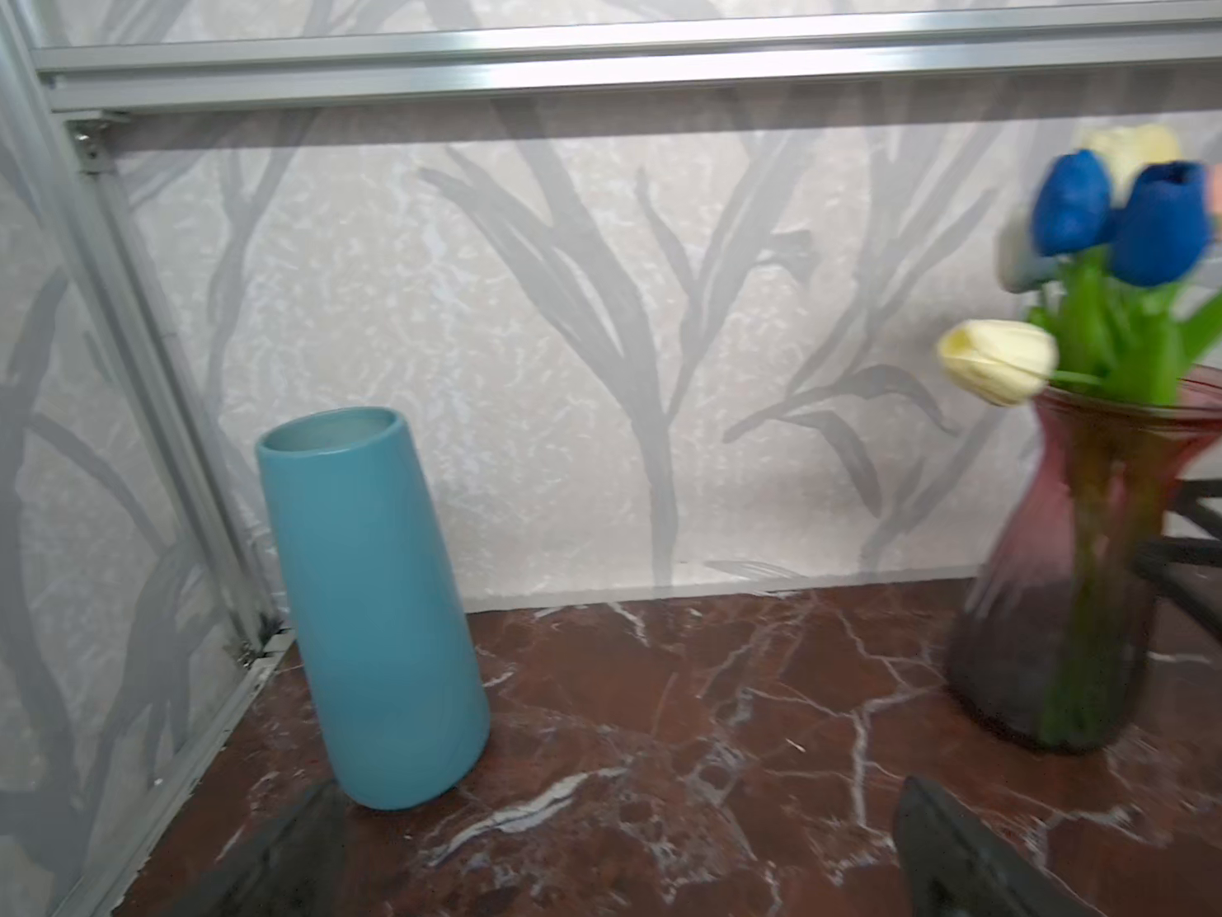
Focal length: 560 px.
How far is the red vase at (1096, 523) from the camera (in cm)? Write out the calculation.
True span ≈ 20.7 cm
Edge pixels: (1005, 734), (1147, 406)
Apparent span = √((1147 − 1005)² + (734 − 406)²) = 357 px
Depth = focal length × true span ÷ apparent span = 560 × 20.7 ÷ 357 = 32.5 cm
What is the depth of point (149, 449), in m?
0.435
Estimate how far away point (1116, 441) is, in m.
0.277
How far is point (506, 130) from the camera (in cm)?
38.9
